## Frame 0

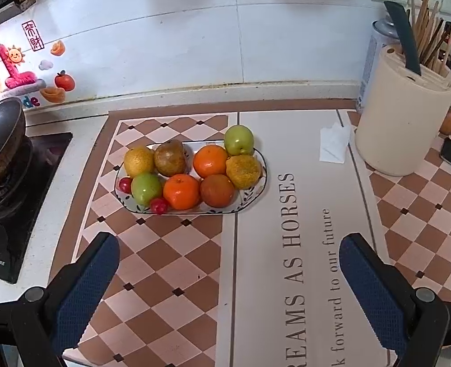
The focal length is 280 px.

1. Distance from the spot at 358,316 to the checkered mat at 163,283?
29.5 cm
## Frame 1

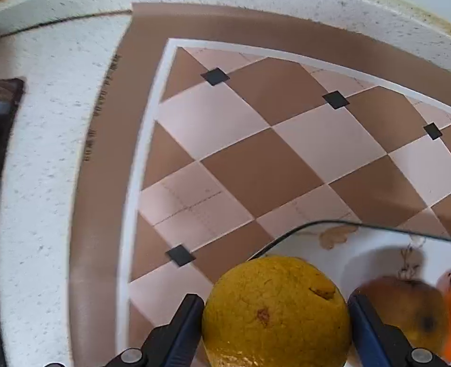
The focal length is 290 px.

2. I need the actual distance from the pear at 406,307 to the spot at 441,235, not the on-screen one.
9.9 cm
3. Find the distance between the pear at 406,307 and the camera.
10.6 cm
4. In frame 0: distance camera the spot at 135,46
51.4 cm
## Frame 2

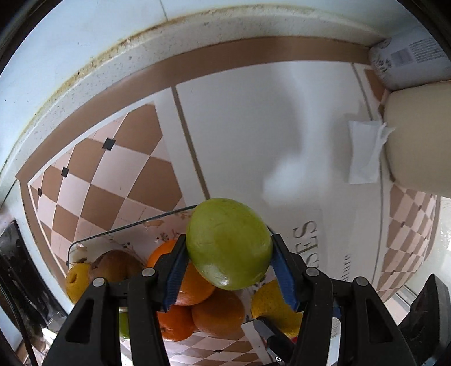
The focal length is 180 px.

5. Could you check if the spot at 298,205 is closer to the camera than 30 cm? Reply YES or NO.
YES
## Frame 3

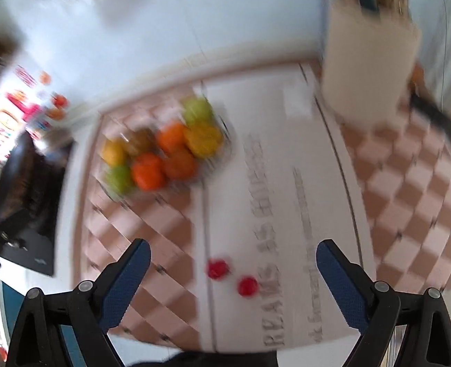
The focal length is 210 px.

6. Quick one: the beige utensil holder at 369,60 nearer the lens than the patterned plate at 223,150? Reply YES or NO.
YES
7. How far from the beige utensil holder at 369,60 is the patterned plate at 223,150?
26.3 cm
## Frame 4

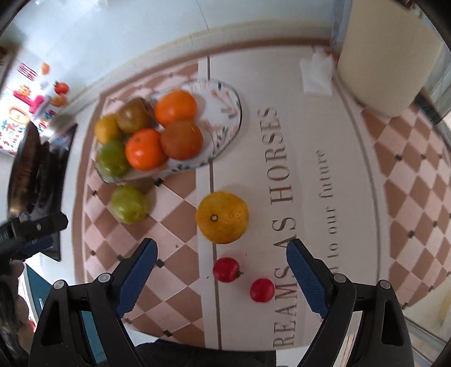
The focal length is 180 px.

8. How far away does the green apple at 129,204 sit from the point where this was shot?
21.2 cm
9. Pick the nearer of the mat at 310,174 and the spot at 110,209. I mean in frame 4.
the mat at 310,174
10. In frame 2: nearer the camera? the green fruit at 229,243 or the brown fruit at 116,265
the green fruit
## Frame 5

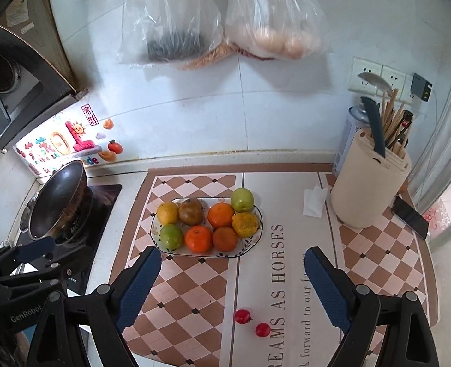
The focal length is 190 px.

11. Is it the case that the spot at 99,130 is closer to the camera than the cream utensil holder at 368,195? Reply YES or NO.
NO
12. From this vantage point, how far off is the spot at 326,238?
40.3 cm
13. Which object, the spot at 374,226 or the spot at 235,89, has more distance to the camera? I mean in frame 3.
the spot at 235,89
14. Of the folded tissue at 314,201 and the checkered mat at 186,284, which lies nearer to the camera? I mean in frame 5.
the checkered mat
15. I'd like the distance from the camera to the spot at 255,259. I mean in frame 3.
28.7 cm
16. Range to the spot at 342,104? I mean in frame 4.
22.3 cm
